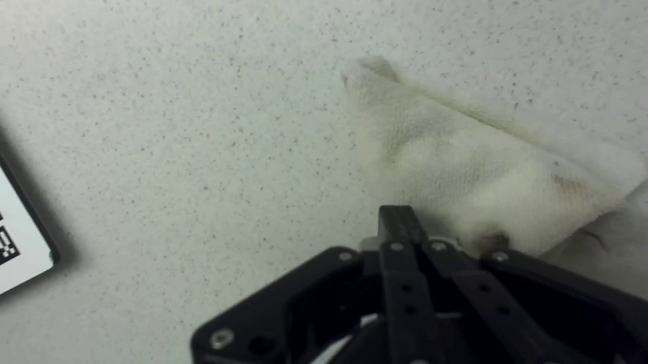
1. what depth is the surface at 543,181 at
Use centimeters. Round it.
About 16 cm from the camera.
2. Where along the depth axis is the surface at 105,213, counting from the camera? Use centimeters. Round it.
It's roughly 27 cm from the lens.
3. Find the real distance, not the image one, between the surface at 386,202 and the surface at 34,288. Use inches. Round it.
~12 in
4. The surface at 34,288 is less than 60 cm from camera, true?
yes
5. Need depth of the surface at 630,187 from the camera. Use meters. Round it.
It's roughly 0.20 m from the lens.
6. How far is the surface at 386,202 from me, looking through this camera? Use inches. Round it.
About 8 in.
